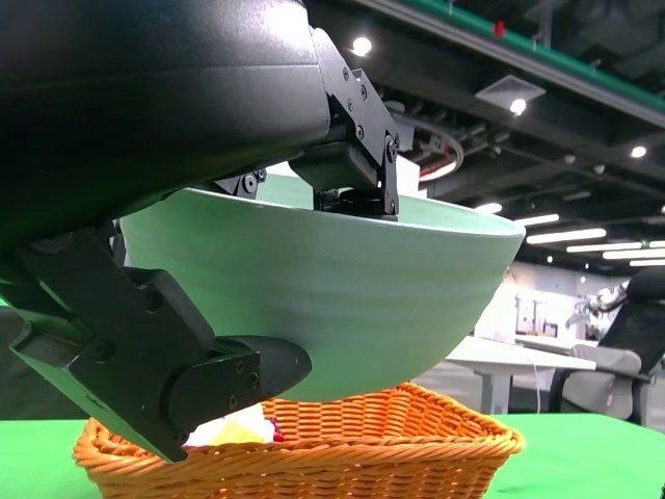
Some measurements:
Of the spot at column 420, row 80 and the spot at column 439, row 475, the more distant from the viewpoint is the spot at column 420, row 80.
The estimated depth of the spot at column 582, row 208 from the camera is 5.11 m.
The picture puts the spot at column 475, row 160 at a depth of 4.89 m.
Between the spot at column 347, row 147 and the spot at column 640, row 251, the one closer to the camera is the spot at column 347, row 147.
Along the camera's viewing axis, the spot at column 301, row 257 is 0.09 m out.
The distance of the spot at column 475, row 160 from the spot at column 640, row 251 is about 2.33 m.
